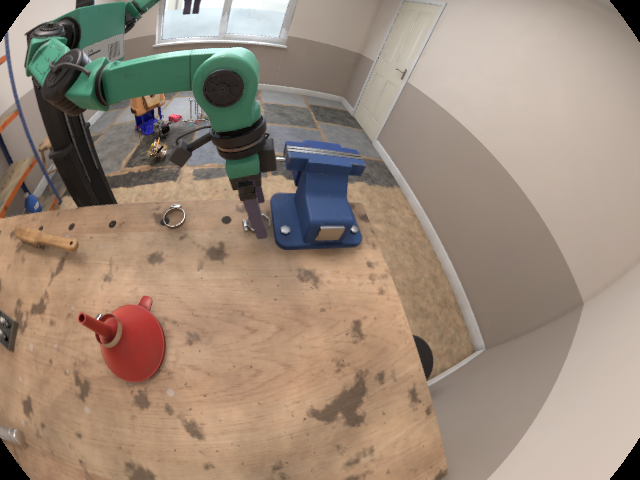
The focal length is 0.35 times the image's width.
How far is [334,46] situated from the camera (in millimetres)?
2539

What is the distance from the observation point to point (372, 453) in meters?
0.222

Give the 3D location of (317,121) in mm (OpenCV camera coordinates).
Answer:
(-32, -1527, 2648)

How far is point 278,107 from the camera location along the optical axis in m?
2.637

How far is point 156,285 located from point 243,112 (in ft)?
0.912

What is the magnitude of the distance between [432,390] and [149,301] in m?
1.295

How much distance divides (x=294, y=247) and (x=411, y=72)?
2549 millimetres

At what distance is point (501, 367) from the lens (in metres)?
0.703

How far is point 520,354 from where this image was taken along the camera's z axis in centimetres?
70.0

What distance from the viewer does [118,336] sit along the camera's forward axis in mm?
170

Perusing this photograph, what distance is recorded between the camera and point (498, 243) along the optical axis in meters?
1.260

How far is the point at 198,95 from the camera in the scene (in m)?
0.167

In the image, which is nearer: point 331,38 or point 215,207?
point 215,207

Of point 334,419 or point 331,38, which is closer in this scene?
point 334,419

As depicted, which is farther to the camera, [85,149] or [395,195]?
[395,195]

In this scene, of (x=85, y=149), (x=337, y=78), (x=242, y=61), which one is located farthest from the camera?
(x=337, y=78)

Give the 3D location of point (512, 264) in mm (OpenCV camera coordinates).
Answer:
(1313, 167, 1148)

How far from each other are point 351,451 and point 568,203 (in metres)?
1.590

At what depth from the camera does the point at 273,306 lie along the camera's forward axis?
32.5 centimetres

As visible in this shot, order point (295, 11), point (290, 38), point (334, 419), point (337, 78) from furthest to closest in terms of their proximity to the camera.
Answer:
point (337, 78)
point (290, 38)
point (295, 11)
point (334, 419)

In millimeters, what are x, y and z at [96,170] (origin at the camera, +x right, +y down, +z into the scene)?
(-888, -276, 555)

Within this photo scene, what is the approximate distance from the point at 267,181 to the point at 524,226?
6.324 ft

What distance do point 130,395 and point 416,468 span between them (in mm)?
446
